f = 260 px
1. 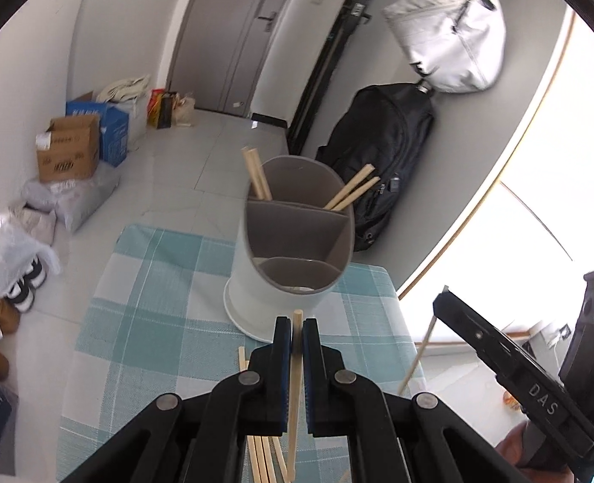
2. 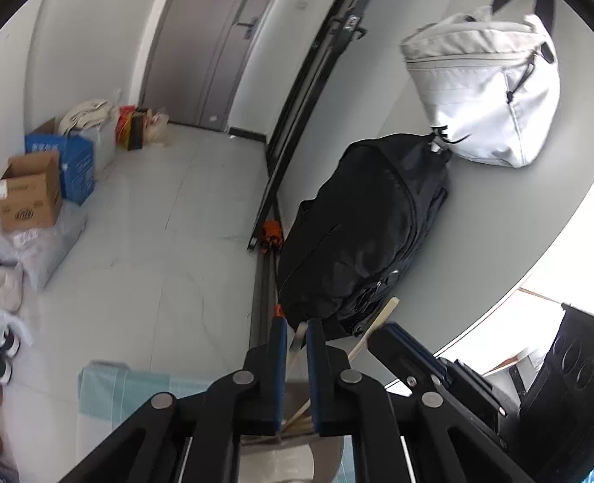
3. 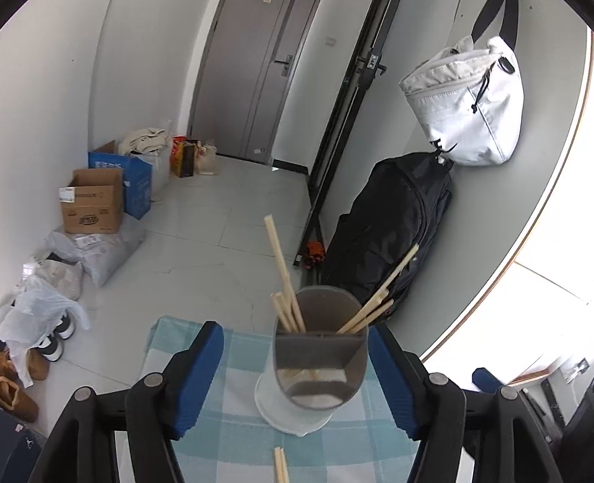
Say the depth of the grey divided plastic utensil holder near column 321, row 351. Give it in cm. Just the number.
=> 27.6
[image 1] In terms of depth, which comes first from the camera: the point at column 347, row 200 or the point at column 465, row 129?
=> point at column 347, row 200
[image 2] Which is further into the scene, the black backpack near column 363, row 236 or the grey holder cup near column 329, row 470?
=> black backpack
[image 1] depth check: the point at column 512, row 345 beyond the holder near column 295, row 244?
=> Nope
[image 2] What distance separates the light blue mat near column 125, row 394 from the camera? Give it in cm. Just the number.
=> 23.2
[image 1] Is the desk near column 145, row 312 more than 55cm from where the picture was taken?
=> Nope
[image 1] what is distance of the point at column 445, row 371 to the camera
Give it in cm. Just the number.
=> 89.6
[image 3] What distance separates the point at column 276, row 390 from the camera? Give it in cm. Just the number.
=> 24.2
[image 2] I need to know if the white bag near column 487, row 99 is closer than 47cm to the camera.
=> Yep
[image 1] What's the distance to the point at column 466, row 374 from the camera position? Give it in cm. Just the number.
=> 92.0
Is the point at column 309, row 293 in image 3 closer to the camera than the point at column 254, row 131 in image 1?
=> Yep
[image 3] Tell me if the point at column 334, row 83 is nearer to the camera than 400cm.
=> Yep
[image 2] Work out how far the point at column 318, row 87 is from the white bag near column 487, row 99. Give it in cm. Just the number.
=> 61.7
